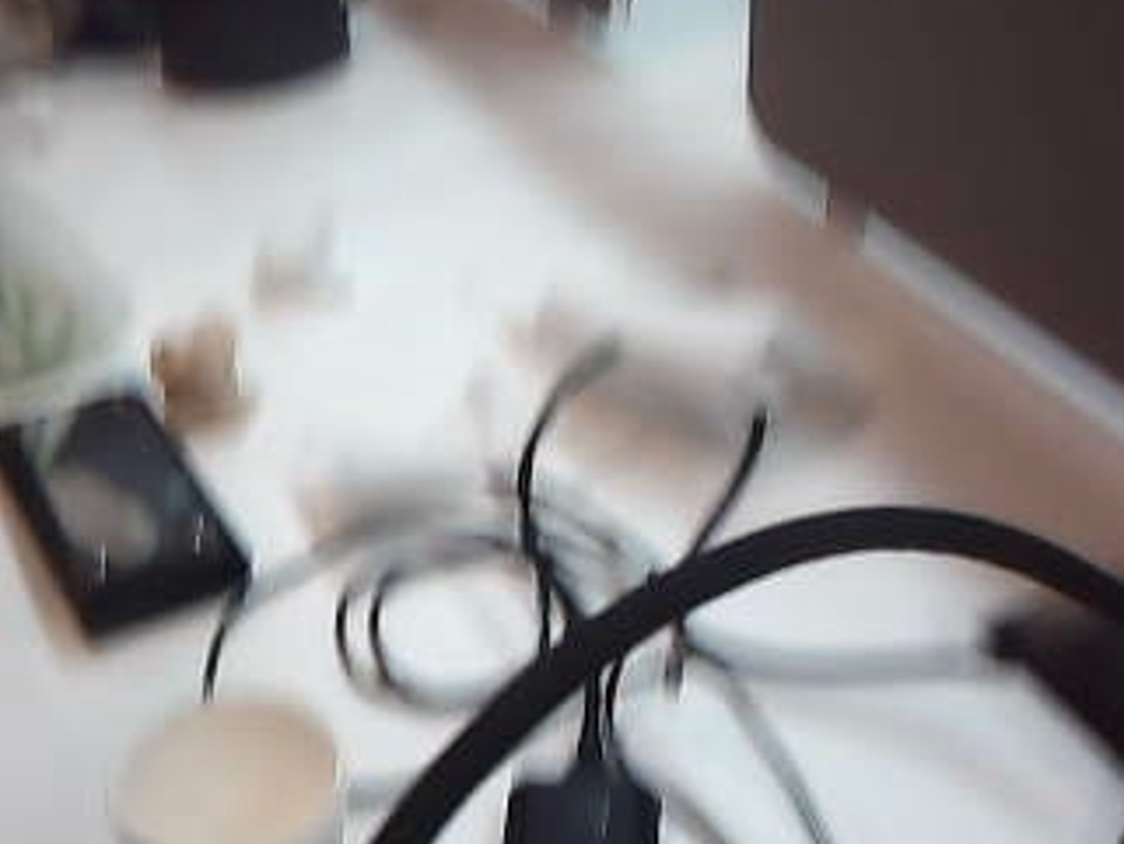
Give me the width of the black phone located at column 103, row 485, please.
about 0.08 m
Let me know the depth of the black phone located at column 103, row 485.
about 0.74 m
